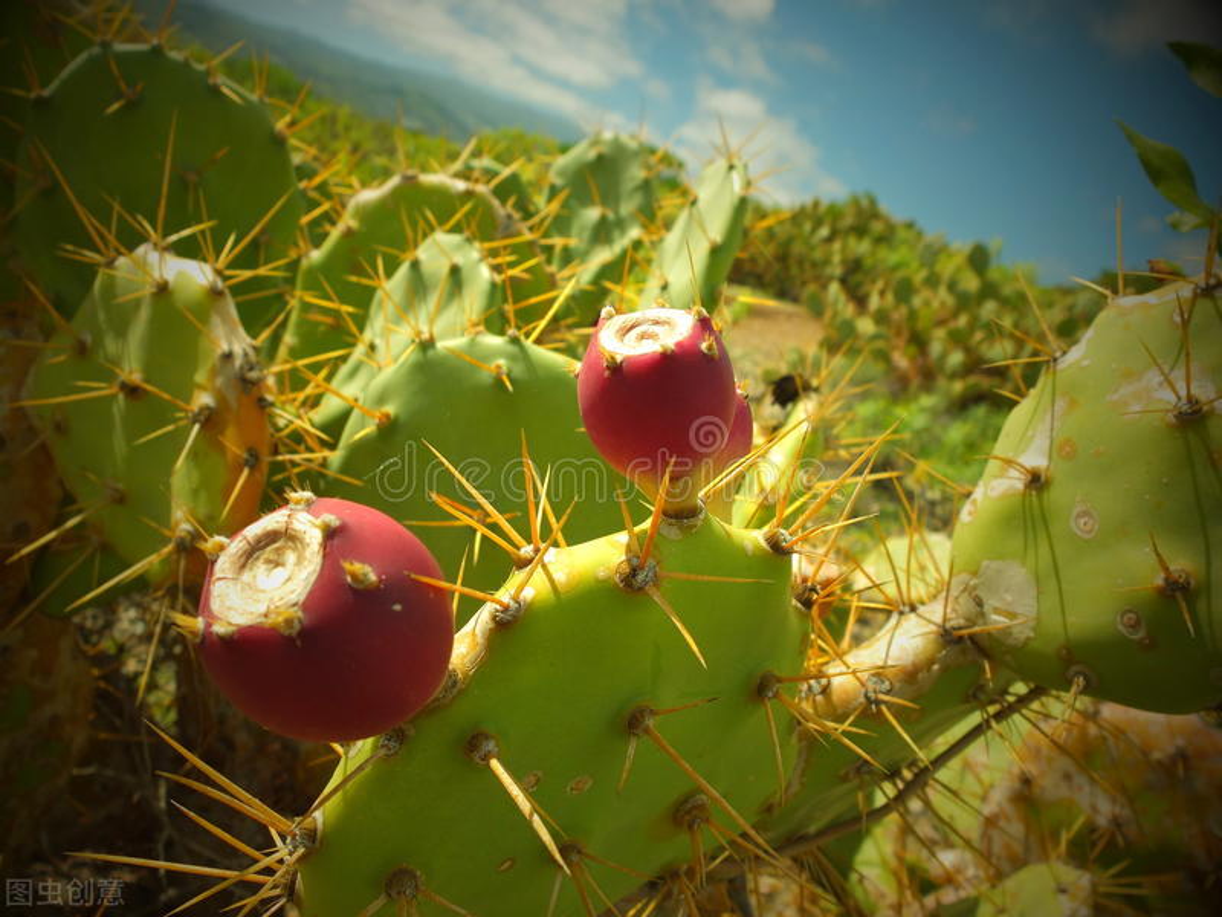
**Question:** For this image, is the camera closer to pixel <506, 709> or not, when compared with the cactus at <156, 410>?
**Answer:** yes

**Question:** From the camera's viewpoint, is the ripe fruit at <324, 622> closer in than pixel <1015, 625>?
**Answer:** yes

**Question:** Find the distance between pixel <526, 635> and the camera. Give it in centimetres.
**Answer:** It's 20.9cm away.

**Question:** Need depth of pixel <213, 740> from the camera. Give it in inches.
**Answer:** Somewhere near 15.9in.

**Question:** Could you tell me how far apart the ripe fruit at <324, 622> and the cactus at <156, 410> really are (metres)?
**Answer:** roughly 0.199m

